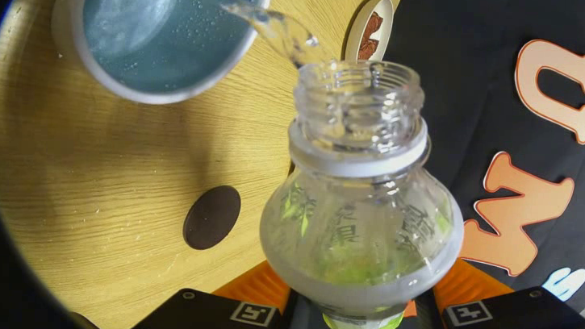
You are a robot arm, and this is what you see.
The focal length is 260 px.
Prompt: What depth would a depth sensor at the camera report for the spot at <240, 191>?
[1] 32.3 in
[2] 12.6 in
[3] 20.2 in
[4] 51.8 in
Response: 2

Prompt: The spot at <172, 164> and the spot at <556, 176>: which of them is farther from the lens?
[1] the spot at <172, 164>
[2] the spot at <556, 176>
Response: 2

Prompt: Hey, which is nearer the camera, the spot at <184, 188> or the spot at <548, 77>?
[1] the spot at <184, 188>
[2] the spot at <548, 77>
Response: 1

Prompt: What is the depth value of the spot at <164, 242>?
[1] 8.9 in
[2] 18.1 in
Response: 1

